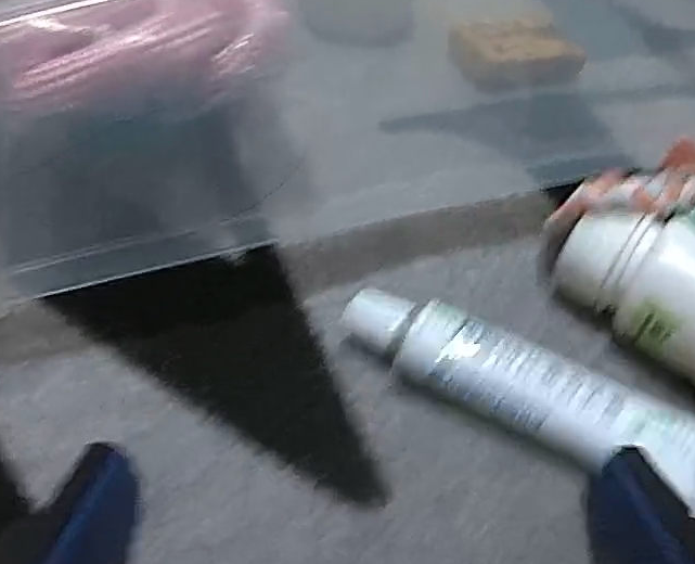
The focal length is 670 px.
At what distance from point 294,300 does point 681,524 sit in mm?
91

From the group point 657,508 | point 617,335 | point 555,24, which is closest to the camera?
point 657,508

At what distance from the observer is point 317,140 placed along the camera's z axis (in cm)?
13.2

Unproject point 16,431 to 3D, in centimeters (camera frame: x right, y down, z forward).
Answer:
(-6.7, 3.0, 12.0)

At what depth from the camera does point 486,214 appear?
0.542ft

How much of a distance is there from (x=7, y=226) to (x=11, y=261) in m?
0.01

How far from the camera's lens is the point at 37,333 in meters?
0.13

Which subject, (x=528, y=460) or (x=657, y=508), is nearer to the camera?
(x=657, y=508)

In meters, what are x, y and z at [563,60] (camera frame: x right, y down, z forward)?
(0.047, -0.049, 0.135)

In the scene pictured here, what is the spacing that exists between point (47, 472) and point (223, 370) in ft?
0.14

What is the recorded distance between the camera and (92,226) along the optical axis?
127mm

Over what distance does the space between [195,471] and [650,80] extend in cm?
13.9

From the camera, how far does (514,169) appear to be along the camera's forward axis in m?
0.16

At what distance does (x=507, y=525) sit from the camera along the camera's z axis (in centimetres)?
11.7

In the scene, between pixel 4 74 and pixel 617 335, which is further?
pixel 617 335

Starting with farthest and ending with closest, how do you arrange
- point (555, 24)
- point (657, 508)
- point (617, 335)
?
1. point (617, 335)
2. point (555, 24)
3. point (657, 508)

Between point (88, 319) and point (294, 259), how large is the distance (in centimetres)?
4.9

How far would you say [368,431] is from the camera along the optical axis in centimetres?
12.8

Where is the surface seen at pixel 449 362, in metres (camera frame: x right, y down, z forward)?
(0.019, 0.015, 0.125)

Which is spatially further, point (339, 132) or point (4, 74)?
point (339, 132)

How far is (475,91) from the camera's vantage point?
0.442 ft

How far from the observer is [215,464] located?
121 mm
